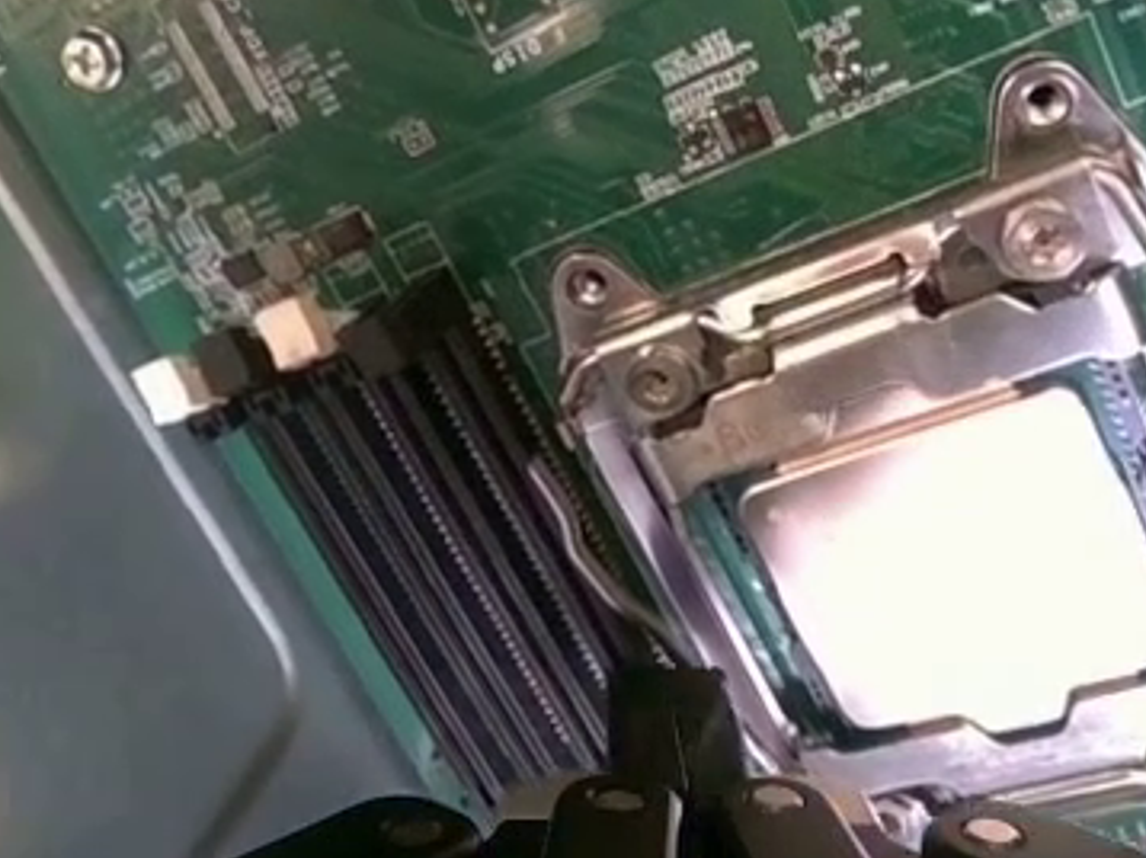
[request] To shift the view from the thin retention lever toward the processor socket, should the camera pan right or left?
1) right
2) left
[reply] 1)
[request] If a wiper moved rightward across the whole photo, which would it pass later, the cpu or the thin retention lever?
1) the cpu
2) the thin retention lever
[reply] 1)
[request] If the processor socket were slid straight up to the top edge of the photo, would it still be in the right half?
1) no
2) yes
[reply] 2)
